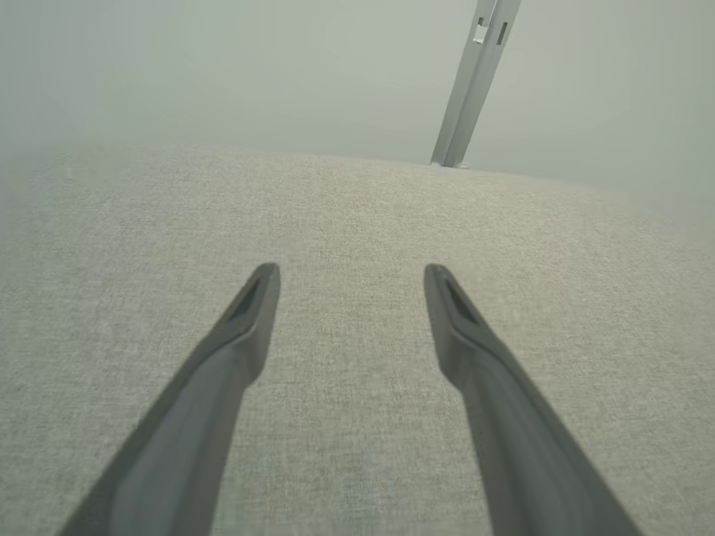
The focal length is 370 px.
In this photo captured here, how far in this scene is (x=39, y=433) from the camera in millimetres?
145

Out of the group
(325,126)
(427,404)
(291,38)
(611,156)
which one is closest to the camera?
(427,404)

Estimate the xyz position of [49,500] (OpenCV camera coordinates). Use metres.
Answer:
(-0.117, 0.090, 0.130)

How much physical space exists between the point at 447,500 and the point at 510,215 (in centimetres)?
25.6

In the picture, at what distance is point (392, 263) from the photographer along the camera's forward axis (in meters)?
0.257

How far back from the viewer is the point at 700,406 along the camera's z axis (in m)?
0.210

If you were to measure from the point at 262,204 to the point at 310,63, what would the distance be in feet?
1.362

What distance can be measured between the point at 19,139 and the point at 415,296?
0.768 m

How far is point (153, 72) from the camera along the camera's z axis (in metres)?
0.559

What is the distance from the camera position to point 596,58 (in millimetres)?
647

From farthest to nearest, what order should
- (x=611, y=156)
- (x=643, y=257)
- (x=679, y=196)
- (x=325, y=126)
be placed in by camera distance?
1. (x=611, y=156)
2. (x=325, y=126)
3. (x=679, y=196)
4. (x=643, y=257)

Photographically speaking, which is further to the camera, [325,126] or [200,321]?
[325,126]

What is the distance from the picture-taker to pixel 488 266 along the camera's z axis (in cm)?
27.1

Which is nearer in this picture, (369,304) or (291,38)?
(369,304)

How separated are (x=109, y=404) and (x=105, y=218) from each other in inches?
6.08

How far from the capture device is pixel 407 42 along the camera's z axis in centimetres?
58.5

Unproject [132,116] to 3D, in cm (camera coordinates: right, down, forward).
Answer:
(-39.3, -26.6, 59.8)

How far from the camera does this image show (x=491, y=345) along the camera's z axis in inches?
3.10

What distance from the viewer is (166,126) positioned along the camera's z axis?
24.36 inches

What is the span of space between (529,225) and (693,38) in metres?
0.684

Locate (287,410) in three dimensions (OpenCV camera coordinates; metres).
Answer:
(-0.032, 0.067, 0.170)

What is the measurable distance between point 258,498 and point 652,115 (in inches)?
38.22

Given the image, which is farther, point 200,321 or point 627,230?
point 627,230
